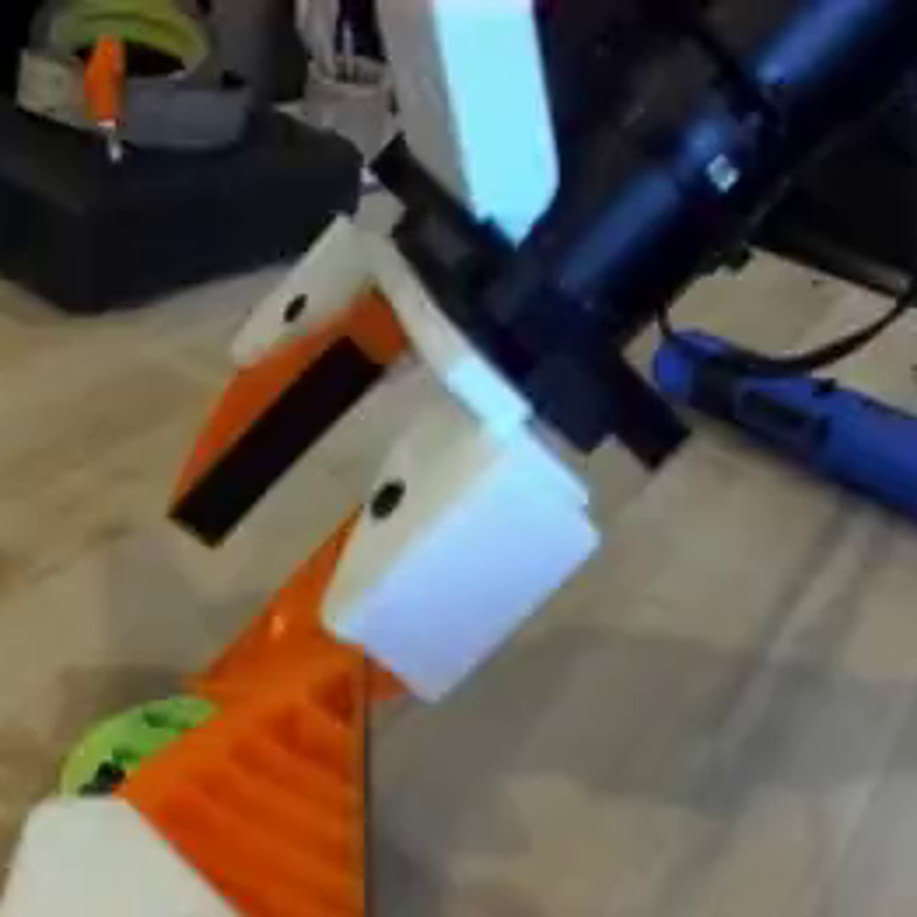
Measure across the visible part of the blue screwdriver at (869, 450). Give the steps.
Physical size ≈ 4.2 cm
Edge pixels: (852, 487), (889, 408)
Apparent size = √((889 - 852)² + (487 - 408)²) = 87 px
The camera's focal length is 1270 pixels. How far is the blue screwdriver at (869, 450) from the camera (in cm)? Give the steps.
Distance = focal length × physical size / apparent size = 1270 × 4.2 / 87 = 61.3 cm
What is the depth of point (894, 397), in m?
0.764
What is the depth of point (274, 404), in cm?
35.5
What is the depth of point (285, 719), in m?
0.152
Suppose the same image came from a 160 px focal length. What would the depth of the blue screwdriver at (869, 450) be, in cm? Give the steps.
Distance = focal length × physical size / apparent size = 160 × 4.2 / 87 = 7.7 cm
